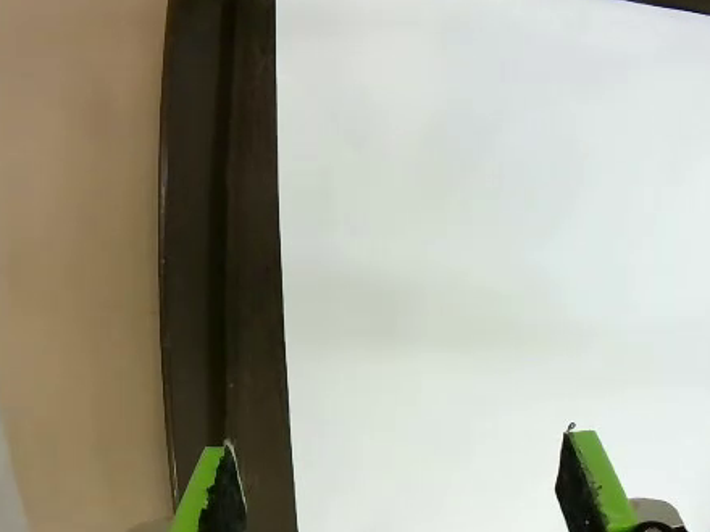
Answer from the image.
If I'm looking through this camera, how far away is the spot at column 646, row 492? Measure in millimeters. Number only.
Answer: 248
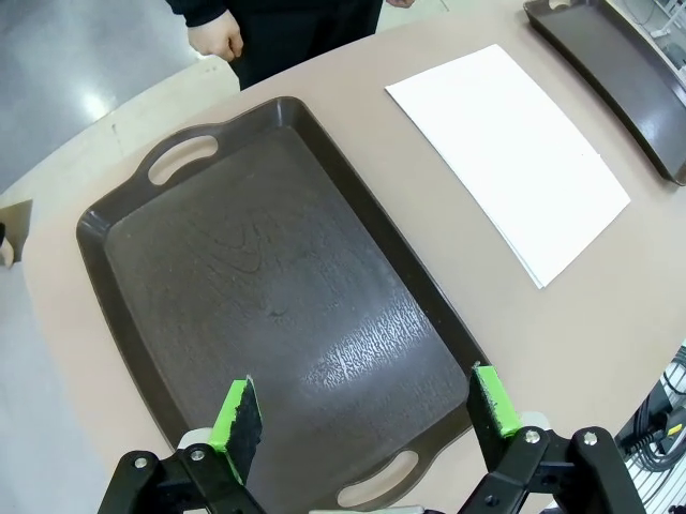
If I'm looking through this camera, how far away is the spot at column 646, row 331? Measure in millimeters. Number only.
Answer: 388
